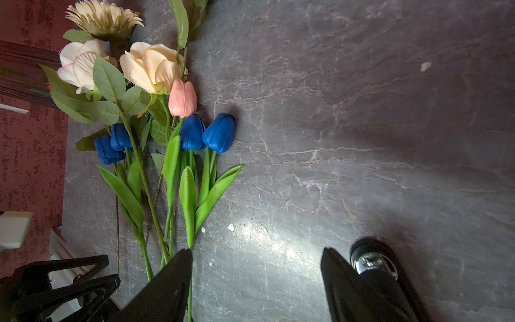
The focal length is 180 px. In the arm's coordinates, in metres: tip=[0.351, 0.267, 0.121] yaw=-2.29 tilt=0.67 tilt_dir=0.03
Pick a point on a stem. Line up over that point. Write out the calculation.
Stem: at (124, 115)
Where the gripper would land: (304, 210)
Offset right in the picture ≈ -0.263 m
Offset up in the picture ≈ 0.111 m
Picture right, in the arm's axes = (cos(yaw), sin(yaw)) = (cos(-2.29), sin(-2.29)) = (-0.659, -0.752)
Picture up, in the arm's axes = (-sin(yaw), cos(yaw)) = (0.752, -0.659)
Move = offset right × picture right + offset up × picture up = -0.263 × (-0.659, -0.752) + 0.111 × (0.752, -0.659) = (0.257, 0.125) m
Goal = tip + move = (0.351, 0.267) + (0.257, 0.125) = (0.608, 0.392) m
Distance to move = √(0.257² + 0.125²) = 0.286 m
Already lined up (within 0.02 m)? 0.286 ≥ 0.02, so no
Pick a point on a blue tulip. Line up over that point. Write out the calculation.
Blue tulip: at (219, 134)
Where the gripper would land: (304, 210)
Offset right in the picture ≈ -0.087 m
Offset up in the picture ≈ 0.075 m
Picture right, in the arm's axes = (cos(yaw), sin(yaw)) = (cos(-2.29), sin(-2.29)) = (-0.659, -0.752)
Picture up, in the arm's axes = (-sin(yaw), cos(yaw)) = (0.752, -0.659)
Move = offset right × picture right + offset up × picture up = -0.087 × (-0.659, -0.752) + 0.075 × (0.752, -0.659) = (0.114, 0.016) m
Goal = tip + move = (0.351, 0.267) + (0.114, 0.016) = (0.465, 0.283) m
Distance to move = √(0.114² + 0.016²) = 0.115 m
Already lined up (within 0.02 m)? 0.115 ≥ 0.02, so no
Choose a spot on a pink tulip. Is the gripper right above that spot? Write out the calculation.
Pink tulip: at (181, 103)
Where the gripper would land: (304, 210)
Offset right in the picture ≈ -0.143 m
Offset up in the picture ≈ 0.114 m
Picture right, in the arm's axes = (cos(yaw), sin(yaw)) = (cos(-2.29), sin(-2.29)) = (-0.659, -0.752)
Picture up, in the arm's axes = (-sin(yaw), cos(yaw)) = (0.752, -0.659)
Move = offset right × picture right + offset up × picture up = -0.143 × (-0.659, -0.752) + 0.114 × (0.752, -0.659) = (0.180, 0.032) m
Goal = tip + move = (0.351, 0.267) + (0.180, 0.032) = (0.531, 0.299) m
Distance to move = √(0.180² + 0.032²) = 0.183 m
Lined up (within 0.02 m)? 0.183 ≥ 0.02, so no
